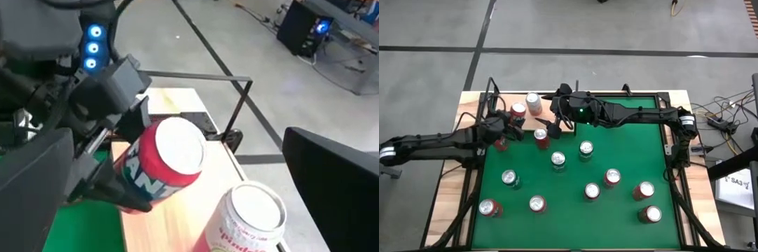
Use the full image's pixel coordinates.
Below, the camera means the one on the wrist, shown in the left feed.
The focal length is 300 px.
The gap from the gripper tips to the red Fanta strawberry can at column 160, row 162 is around 15.0 centimeters.
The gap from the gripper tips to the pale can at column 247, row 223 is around 20.1 centimeters.
